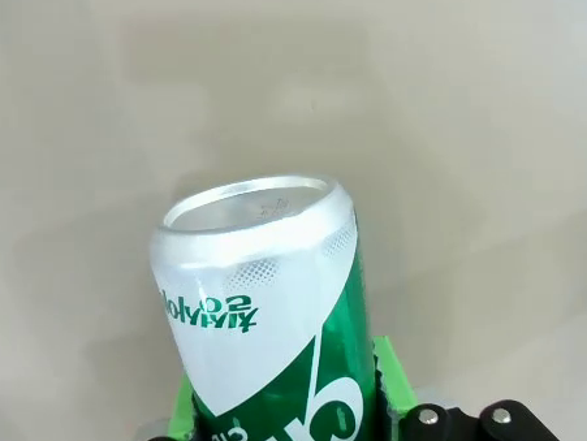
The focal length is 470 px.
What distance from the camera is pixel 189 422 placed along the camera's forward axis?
0.360 feet

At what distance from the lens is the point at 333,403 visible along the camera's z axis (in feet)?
0.348

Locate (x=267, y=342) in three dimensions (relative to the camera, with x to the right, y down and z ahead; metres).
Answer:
(-0.005, 0.026, 0.098)

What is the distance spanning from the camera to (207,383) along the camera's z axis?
105mm

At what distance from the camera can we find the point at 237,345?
98mm

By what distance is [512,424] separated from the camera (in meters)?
0.096

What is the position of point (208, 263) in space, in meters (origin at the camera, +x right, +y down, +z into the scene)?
(-0.017, 0.009, 0.094)

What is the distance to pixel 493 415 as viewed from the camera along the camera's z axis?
100 millimetres

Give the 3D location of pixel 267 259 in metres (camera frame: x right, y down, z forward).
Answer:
(-0.005, 0.008, 0.093)

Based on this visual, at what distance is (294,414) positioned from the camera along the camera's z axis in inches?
4.07

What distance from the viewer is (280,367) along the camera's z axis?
99 millimetres

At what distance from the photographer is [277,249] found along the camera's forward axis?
93mm

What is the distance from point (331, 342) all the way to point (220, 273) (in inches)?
1.15
